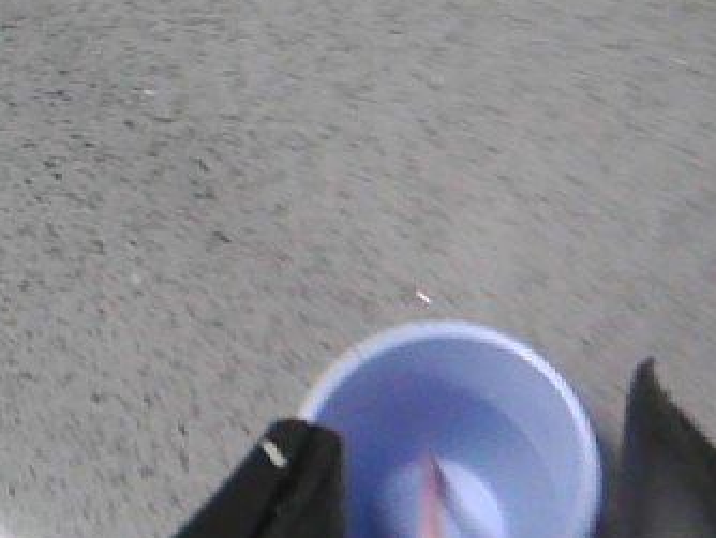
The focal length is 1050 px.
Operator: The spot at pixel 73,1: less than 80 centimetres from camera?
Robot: yes
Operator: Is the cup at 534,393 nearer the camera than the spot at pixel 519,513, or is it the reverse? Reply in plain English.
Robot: The cup at 534,393 is nearer.
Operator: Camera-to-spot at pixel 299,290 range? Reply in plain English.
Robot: That's 40.4 centimetres.
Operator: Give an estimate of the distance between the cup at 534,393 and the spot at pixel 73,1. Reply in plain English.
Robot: That's roughly 28.2 centimetres.
